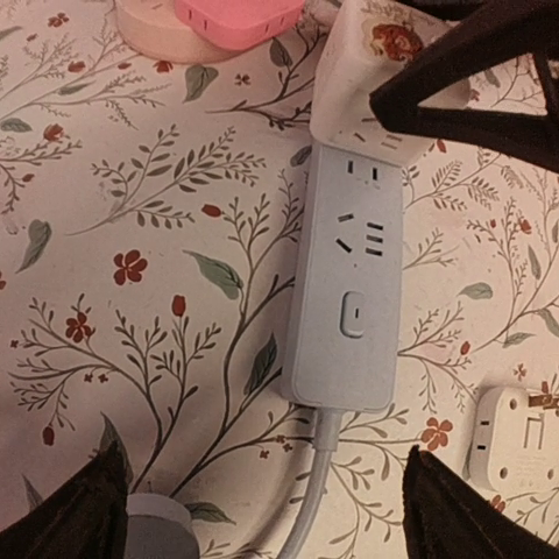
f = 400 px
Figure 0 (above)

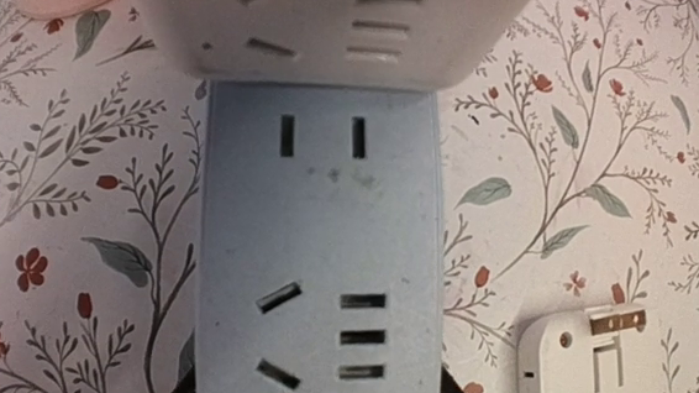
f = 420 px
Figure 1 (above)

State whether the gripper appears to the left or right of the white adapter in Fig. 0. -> left
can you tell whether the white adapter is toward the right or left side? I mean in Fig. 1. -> right
